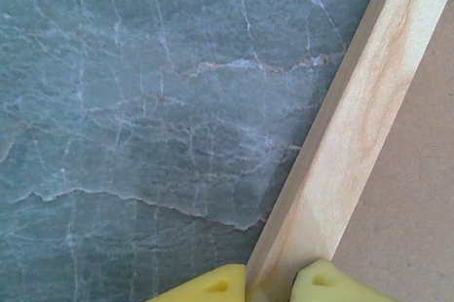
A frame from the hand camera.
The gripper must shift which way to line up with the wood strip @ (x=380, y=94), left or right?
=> From what I can see, right.
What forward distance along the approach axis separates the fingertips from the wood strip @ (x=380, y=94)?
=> Around 0.9 inches forward.
